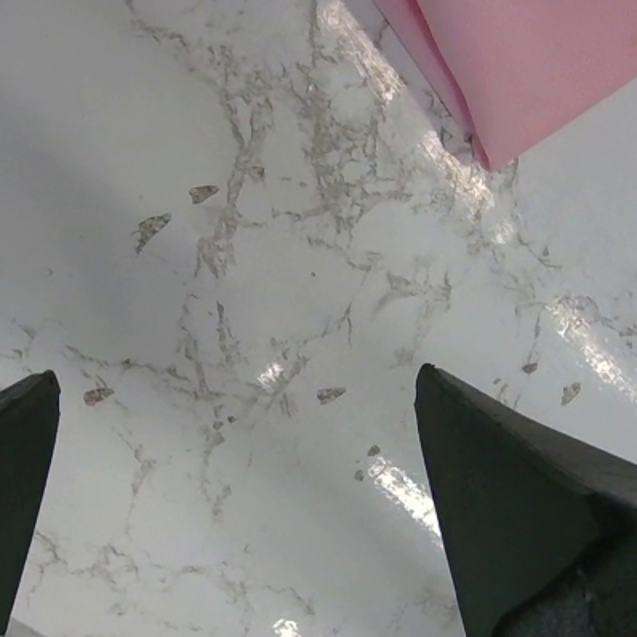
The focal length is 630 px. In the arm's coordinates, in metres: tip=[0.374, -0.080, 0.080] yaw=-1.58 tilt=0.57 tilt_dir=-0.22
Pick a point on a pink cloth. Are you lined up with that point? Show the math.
Pink cloth: pixel (525, 16)
Where the gripper would land: (208, 296)
Offset right in the picture ~ 0.098 m
Offset up in the picture ~ 0.088 m
Picture right, in the arm's axes = (cos(yaw), sin(yaw)) = (cos(-1.58), sin(-1.58)) = (-0.009, -1.000)
Picture up, in the arm's axes = (-sin(yaw), cos(yaw)) = (1.000, -0.009)
Move = offset right * picture right + offset up * picture up = 0.098 * (-0.009, -1.000) + 0.088 * (1.000, -0.009) = (0.087, -0.099) m
New position = tip + move = (0.374, -0.080) + (0.087, -0.099) = (0.461, -0.179) m
Length of the move = sqrt(0.087**2 + (-0.099)**2) = 0.132 m
Lined up (within 0.02 m)? 0.132 >= 0.02, so no
